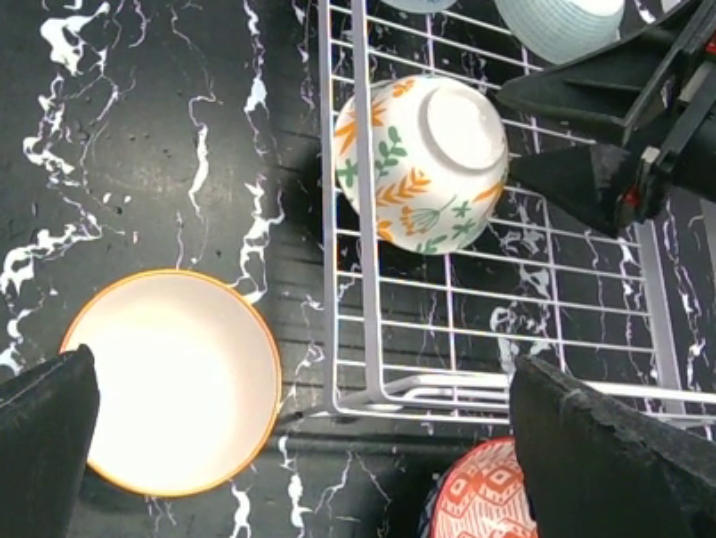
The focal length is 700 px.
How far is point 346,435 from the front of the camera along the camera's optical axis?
42.6cm

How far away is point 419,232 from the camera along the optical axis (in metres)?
0.418

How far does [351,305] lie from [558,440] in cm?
33.5

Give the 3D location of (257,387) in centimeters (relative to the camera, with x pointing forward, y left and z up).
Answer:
(36.4, 5.3, -6.2)

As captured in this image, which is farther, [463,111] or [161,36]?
[161,36]

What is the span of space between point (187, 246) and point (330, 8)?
0.585ft

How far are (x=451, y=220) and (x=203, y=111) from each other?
0.173m

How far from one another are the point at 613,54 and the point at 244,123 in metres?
0.225

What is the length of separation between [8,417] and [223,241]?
12.88 inches

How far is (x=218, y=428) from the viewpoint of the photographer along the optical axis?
357 mm

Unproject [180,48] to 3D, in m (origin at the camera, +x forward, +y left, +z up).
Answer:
(0.450, 0.116, 0.144)

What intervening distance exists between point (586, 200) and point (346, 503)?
0.815 feet

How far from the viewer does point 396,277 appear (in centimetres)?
47.5

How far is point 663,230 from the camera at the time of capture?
61.3 cm

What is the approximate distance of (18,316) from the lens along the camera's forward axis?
0.360 m

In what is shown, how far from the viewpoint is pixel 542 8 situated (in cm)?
51.2

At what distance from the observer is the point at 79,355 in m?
0.137

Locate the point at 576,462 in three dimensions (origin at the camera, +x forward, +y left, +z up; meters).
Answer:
(0.113, -0.035, -0.031)

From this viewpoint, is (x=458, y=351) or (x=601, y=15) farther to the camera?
(x=601, y=15)

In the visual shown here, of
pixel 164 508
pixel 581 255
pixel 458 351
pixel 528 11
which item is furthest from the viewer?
pixel 581 255

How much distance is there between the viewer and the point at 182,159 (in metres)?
0.428

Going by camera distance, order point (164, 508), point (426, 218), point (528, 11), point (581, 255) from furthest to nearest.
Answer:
point (581, 255) > point (528, 11) > point (426, 218) > point (164, 508)

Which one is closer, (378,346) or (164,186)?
(378,346)
